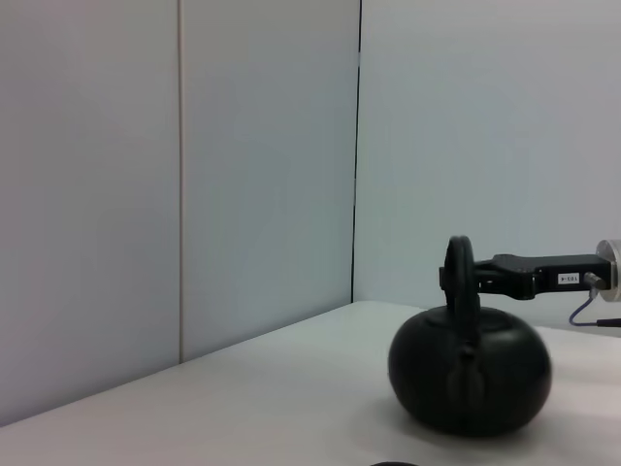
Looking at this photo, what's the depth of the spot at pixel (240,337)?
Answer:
29.4 in
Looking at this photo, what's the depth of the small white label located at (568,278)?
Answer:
19.9 in
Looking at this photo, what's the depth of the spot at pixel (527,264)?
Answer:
20.4 in
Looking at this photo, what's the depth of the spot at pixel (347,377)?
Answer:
24.4 in
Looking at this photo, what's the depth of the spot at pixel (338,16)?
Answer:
35.1 in
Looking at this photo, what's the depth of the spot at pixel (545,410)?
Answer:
21.0 in
